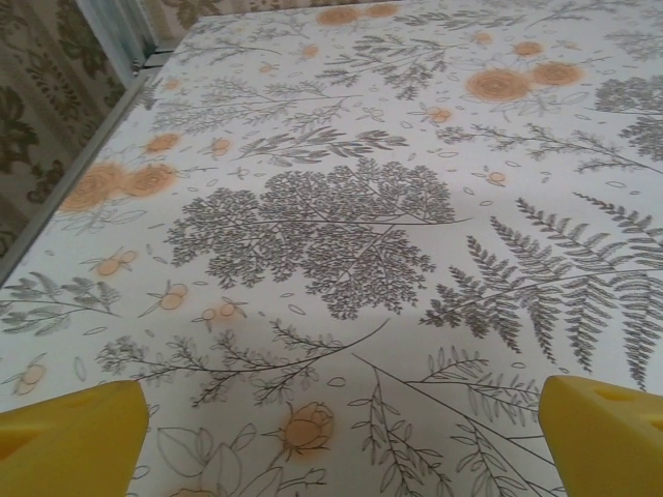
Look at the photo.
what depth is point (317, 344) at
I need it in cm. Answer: The scene depth at point (317, 344) is 17.4 centimeters.
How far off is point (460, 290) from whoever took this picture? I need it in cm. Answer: In this image, the depth of point (460, 290) is roughly 18.2 centimeters.
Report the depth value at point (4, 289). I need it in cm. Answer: Judging by eye, point (4, 289) is 21.6 centimeters from the camera.
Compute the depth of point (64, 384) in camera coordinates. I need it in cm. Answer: The distance from the camera to point (64, 384) is 17.7 centimeters.
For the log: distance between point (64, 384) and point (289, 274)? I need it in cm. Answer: From point (64, 384) to point (289, 274) it is 11.0 centimeters.
